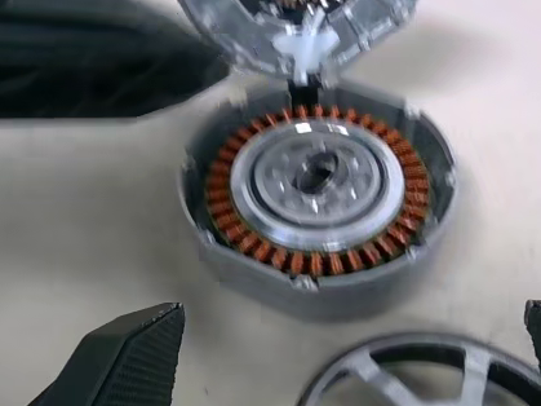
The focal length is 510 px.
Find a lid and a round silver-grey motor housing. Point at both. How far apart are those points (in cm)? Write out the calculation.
Lid: at (292, 14), depth: about 18.7 cm
Round silver-grey motor housing: at (363, 292), depth: about 16.3 cm
Offset in the image plane: about 10.3 cm
Depth offset = 18.7 - 16.3 = 2.4 cm
Total distance = sqrt(offset in the image plane^2 + depth offset^2) = sqrt(10.3^2 + 2.4^2) = 10.6 cm
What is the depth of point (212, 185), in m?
0.178
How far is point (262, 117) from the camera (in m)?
0.198
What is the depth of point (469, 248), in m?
0.189
